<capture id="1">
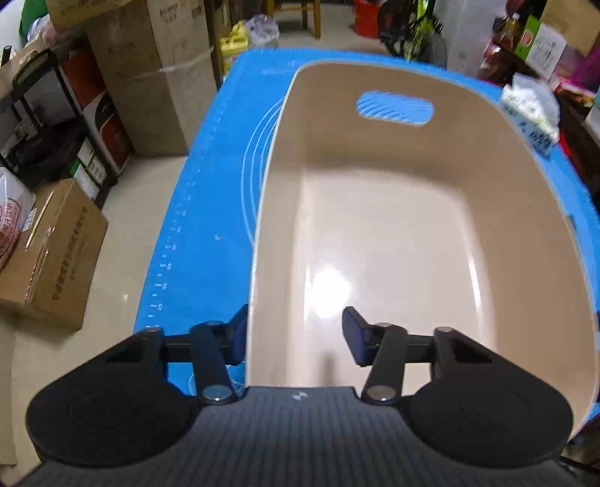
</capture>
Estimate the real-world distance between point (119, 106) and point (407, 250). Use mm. 1020 mm.
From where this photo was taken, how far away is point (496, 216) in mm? 225 mm.
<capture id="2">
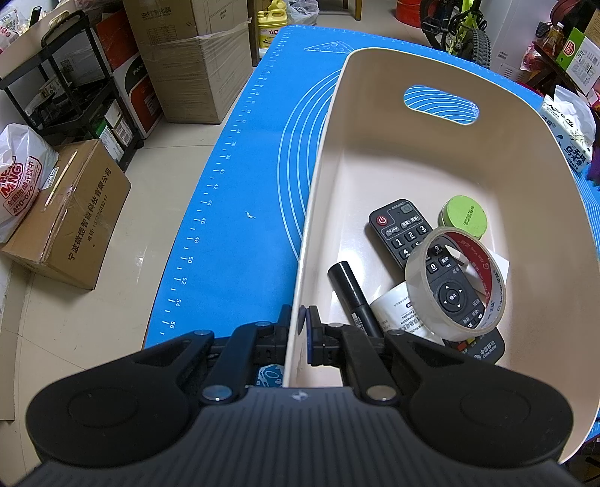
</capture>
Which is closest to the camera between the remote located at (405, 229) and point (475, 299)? Point (475, 299).
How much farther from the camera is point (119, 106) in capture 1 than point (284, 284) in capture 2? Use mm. 515 mm.
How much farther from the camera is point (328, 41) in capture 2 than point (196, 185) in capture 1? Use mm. 121 mm.
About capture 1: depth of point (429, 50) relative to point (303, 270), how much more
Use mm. 307 mm.
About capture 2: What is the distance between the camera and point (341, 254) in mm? 242 mm.
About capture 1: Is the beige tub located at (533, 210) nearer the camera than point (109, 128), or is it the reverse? The beige tub located at (533, 210).
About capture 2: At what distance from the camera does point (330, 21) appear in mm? 1428 mm.
